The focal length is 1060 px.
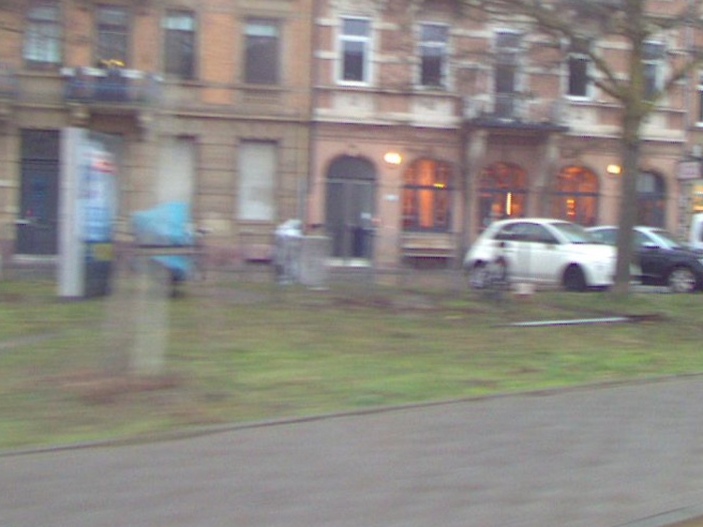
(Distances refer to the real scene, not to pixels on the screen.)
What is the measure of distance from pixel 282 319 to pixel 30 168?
60.2ft

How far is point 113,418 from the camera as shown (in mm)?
7349

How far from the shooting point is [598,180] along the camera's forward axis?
118 feet

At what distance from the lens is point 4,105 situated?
28471 millimetres

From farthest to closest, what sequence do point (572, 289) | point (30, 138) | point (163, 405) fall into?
point (30, 138), point (572, 289), point (163, 405)

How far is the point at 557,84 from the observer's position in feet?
114

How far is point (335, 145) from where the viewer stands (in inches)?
1277

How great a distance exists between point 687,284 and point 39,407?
56.6 ft

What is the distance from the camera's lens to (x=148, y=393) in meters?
7.92

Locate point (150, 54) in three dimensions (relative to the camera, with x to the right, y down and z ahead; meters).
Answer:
(-5.86, -5.85, 30.54)

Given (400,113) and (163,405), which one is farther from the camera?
(400,113)

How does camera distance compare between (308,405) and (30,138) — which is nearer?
(308,405)

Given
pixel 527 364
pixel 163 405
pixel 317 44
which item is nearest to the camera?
pixel 163 405

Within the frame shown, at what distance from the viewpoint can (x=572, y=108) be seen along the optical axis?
34764 mm

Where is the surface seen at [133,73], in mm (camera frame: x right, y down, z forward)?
(-6092, -5087, 29172)

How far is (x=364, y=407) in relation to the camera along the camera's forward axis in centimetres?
805

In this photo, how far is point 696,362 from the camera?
11.3 meters

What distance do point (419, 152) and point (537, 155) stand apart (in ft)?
13.2

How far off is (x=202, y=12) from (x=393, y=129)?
24.3 meters

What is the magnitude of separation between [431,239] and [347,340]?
21.6 metres

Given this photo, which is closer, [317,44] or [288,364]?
[288,364]

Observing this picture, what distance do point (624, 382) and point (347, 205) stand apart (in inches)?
915

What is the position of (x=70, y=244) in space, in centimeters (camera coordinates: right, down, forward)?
(-398, -25, 1478)
